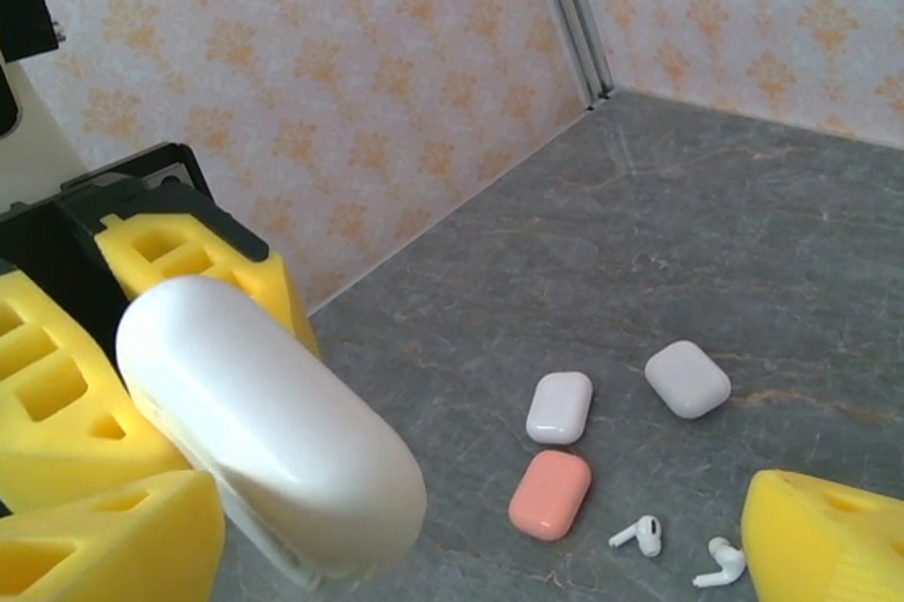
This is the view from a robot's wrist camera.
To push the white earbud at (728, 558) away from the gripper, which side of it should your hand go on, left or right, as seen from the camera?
left
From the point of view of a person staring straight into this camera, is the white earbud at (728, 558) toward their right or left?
left
